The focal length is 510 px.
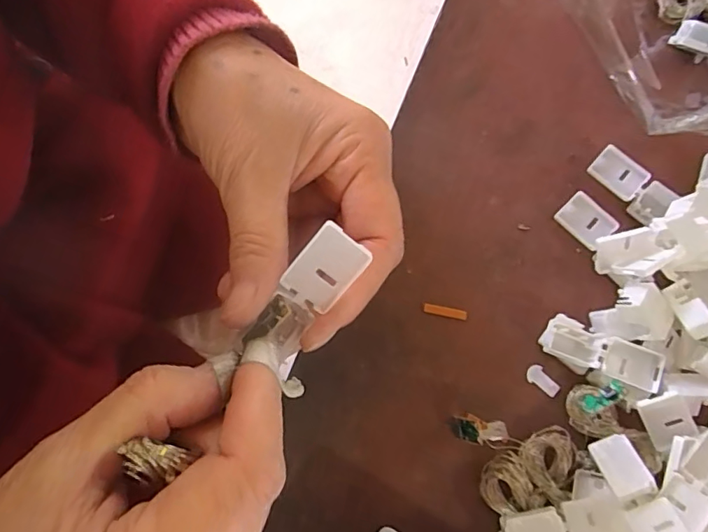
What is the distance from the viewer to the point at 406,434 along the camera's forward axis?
248mm

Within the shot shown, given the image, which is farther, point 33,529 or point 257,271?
point 257,271

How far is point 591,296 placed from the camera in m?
0.27

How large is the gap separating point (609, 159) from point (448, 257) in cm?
10.2

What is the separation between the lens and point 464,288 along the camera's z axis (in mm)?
262

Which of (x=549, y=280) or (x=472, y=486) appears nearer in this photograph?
(x=472, y=486)

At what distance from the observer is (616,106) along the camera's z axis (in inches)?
11.28

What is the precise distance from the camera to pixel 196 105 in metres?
0.18

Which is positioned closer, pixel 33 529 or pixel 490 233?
pixel 33 529

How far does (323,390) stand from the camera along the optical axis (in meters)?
0.24

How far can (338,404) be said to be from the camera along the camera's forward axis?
9.66 inches

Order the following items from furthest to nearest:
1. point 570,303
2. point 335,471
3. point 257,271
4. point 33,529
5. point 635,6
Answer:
point 635,6 → point 570,303 → point 335,471 → point 257,271 → point 33,529

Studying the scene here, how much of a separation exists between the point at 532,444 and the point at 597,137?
168 mm

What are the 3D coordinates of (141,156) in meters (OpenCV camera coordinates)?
(-0.138, -0.071, 0.333)

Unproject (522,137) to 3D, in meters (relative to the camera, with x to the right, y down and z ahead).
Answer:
(0.093, -0.071, 0.282)

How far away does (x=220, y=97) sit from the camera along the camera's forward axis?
180mm

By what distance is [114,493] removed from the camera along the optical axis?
0.464 feet

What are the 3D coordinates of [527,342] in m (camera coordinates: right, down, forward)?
(0.088, 0.039, 0.260)

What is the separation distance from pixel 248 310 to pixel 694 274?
0.23 meters

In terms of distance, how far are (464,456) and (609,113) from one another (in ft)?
0.66

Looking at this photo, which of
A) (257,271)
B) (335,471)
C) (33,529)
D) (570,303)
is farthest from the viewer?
(570,303)

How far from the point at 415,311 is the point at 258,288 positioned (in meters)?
0.11
